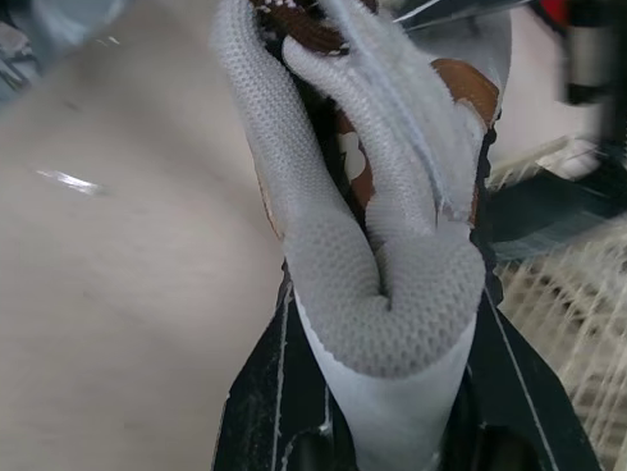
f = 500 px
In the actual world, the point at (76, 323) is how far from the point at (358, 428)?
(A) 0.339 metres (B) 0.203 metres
B
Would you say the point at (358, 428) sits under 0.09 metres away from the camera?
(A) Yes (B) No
A
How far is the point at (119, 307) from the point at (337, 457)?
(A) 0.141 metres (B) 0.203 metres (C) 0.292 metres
B
